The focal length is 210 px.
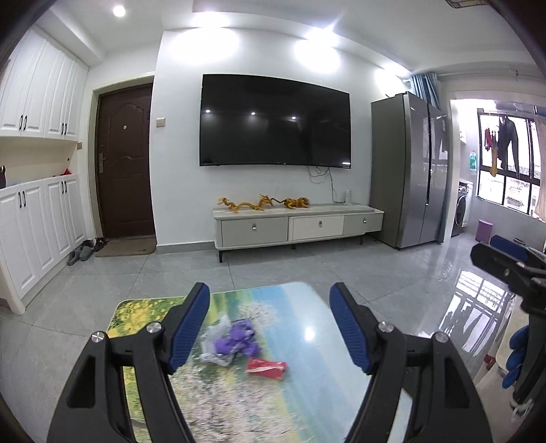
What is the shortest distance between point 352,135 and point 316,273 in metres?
1.621

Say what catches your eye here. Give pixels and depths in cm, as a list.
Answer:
- wall-mounted television [275, 121]: 176.9 cm
- red wrapper [268, 368]: 31.5 cm
- low cabinet [297, 227]: 189.2 cm
- brown door [125, 164]: 205.7 cm
- steel refrigerator [408, 170]: 175.2 cm
- crumpled purple wrapper [237, 341]: 34.9 cm

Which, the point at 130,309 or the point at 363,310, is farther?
the point at 130,309

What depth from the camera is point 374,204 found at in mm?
2321

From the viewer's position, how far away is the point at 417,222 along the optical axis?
1.958 meters

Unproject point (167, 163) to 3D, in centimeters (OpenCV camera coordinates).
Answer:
(-94.1, -61.1, 168.0)

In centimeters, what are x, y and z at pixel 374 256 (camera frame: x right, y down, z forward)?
(103.2, 26.4, 187.4)

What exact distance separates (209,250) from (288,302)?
62.93 inches

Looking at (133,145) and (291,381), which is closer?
(291,381)

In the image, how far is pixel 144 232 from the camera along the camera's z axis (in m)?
2.354

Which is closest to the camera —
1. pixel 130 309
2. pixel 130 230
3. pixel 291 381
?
pixel 291 381

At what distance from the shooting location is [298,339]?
410mm

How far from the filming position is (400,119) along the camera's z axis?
5.550 ft

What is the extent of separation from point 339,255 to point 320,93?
167.4 cm

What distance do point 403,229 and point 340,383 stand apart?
6.916 ft

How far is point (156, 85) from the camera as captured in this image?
1.418m

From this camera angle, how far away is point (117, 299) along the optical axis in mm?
1133

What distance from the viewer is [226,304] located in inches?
20.83
